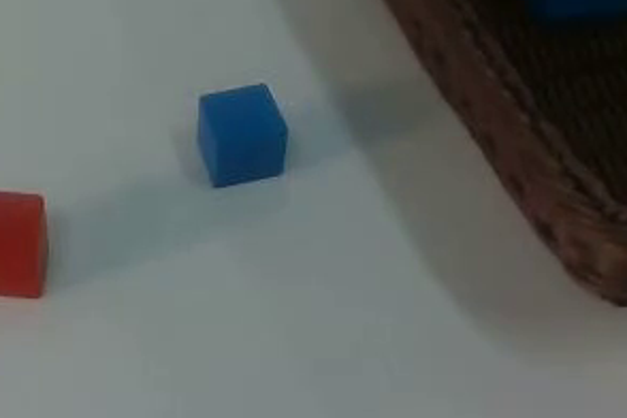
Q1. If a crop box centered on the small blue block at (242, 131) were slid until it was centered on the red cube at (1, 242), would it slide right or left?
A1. left

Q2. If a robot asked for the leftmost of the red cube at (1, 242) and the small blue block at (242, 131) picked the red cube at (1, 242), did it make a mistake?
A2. no

